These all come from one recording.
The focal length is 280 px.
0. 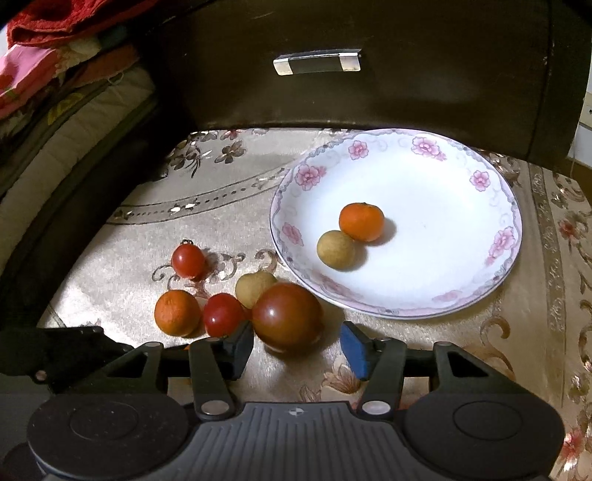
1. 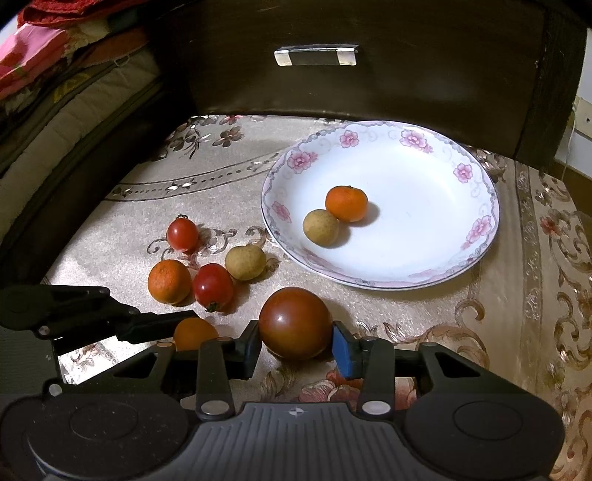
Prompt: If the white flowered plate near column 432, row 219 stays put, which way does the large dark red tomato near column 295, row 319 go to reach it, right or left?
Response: right

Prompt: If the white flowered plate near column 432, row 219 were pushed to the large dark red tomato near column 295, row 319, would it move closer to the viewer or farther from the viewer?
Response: closer

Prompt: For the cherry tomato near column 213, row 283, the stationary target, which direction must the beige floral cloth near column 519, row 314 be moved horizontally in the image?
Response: left

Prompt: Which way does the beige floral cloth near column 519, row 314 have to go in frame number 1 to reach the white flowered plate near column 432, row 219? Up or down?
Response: up

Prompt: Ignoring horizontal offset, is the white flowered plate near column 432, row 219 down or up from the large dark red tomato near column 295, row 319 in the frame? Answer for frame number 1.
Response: up

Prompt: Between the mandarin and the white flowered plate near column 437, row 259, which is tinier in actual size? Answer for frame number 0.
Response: mandarin

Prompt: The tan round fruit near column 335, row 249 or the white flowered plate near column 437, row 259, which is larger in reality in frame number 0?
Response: white flowered plate

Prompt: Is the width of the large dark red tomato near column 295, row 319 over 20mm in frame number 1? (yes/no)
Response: Yes

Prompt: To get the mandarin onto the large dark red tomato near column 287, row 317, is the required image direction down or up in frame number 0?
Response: down

